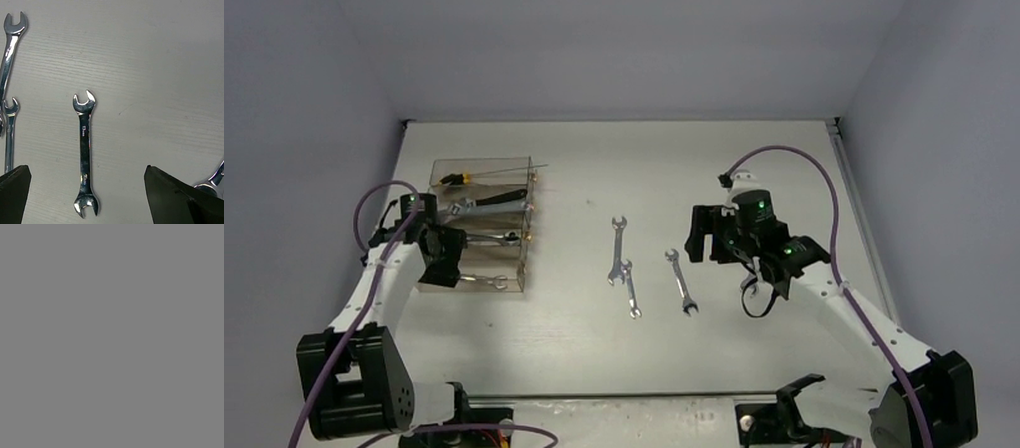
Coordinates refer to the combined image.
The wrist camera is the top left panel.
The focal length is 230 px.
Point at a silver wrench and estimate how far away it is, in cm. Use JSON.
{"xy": [84, 151], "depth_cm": 28.4}
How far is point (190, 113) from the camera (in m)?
0.26
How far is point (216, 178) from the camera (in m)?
0.25
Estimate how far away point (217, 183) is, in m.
0.25
